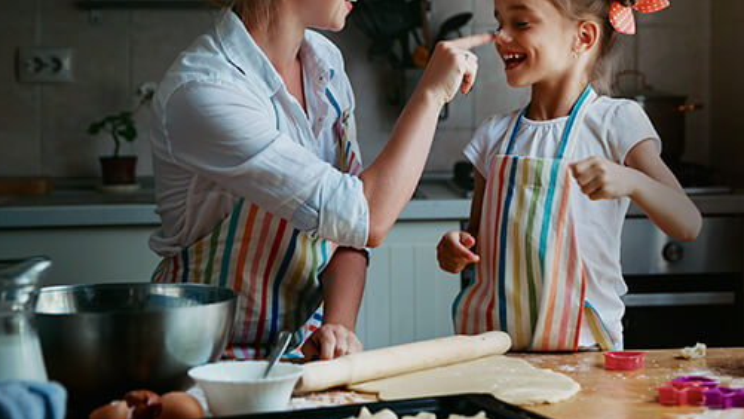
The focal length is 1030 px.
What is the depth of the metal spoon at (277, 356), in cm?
105.3
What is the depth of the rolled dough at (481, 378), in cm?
114.5
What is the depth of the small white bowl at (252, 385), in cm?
99.3
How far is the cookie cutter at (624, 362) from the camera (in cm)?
122.9
